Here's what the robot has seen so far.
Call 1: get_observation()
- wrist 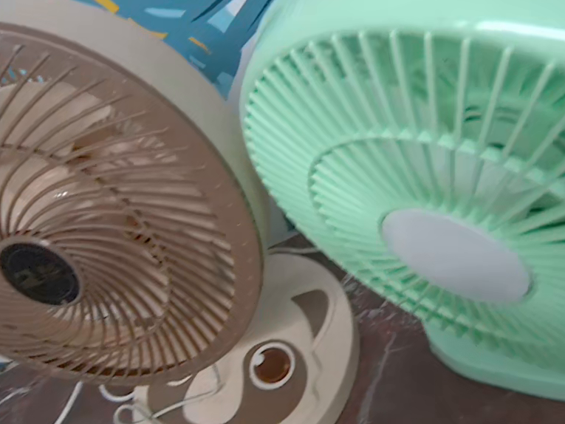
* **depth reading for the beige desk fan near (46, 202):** 25.1 cm
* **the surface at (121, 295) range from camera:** 28.4 cm
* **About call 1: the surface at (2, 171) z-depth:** 24.6 cm
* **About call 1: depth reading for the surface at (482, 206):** 16.6 cm
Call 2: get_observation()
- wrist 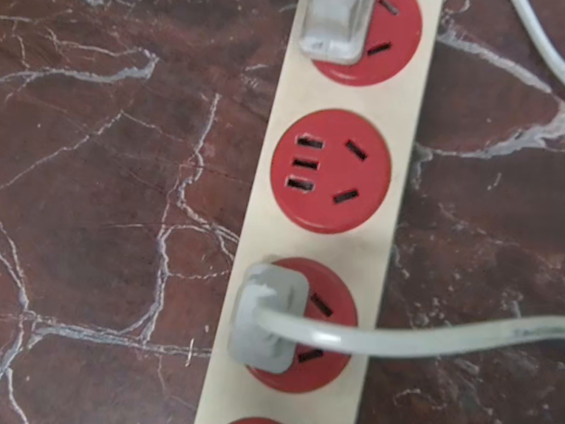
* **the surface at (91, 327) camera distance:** 18.9 cm
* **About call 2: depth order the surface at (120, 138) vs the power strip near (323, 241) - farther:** The surface at (120, 138)
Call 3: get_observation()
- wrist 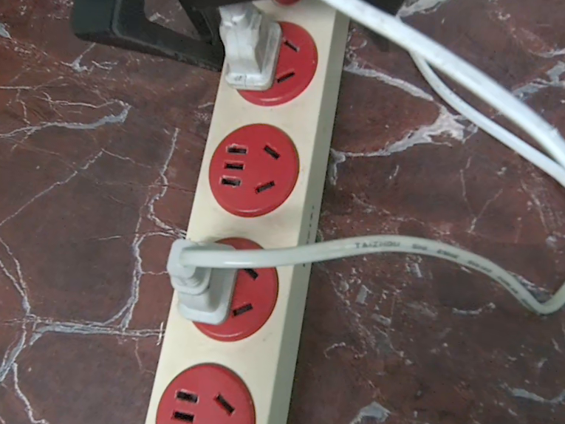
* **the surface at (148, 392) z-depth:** 21.2 cm
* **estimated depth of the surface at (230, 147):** 20.3 cm
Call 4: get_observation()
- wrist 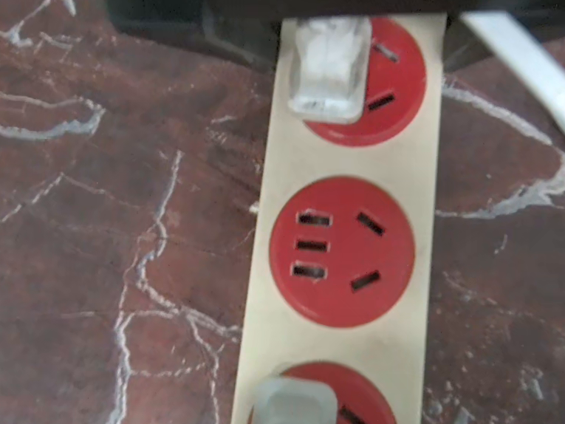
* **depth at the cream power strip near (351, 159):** 13.2 cm
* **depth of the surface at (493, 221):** 15.9 cm
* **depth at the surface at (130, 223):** 16.6 cm
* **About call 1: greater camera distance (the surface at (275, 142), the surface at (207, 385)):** The surface at (207, 385)
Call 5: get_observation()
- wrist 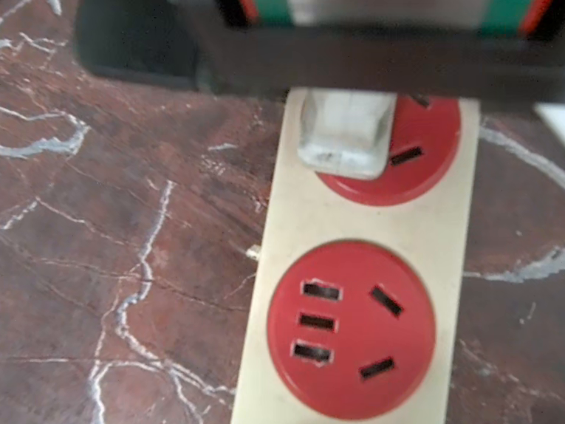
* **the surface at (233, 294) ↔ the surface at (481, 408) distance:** 7.5 cm
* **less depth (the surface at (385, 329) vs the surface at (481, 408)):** The surface at (385, 329)
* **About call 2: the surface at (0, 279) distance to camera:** 20.1 cm
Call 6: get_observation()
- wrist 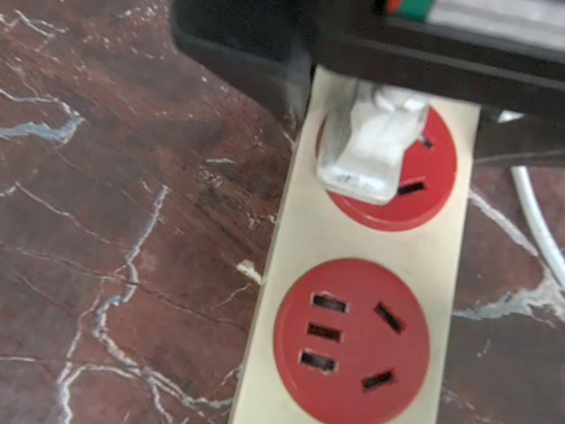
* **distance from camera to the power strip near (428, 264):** 12.3 cm
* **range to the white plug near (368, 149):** 11.1 cm
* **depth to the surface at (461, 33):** 6.4 cm
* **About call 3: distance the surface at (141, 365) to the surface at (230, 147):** 9.8 cm
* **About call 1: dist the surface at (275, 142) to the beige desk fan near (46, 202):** 12.4 cm
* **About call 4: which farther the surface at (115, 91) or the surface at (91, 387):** The surface at (115, 91)
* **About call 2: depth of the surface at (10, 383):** 19.0 cm
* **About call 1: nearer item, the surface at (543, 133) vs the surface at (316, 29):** The surface at (543, 133)
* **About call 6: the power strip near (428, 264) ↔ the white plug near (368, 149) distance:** 3.2 cm
